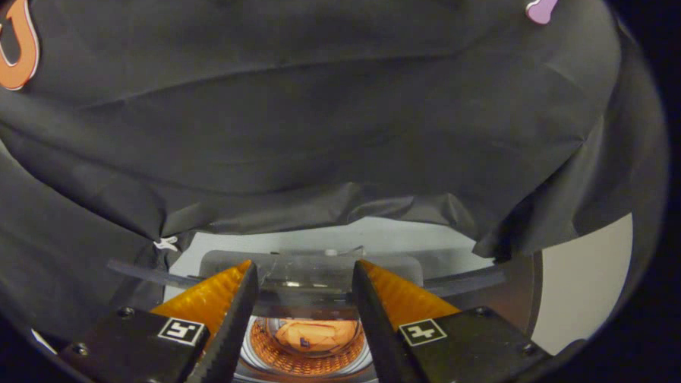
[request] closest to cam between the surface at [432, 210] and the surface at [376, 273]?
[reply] surface at [376, 273]
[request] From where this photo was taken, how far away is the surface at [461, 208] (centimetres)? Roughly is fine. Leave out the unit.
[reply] 106
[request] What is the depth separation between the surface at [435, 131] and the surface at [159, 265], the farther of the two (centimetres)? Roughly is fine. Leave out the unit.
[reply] 32
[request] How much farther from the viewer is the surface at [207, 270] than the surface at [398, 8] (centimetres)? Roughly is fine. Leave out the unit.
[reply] 8
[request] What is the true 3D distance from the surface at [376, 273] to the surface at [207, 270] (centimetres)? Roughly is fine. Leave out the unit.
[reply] 30
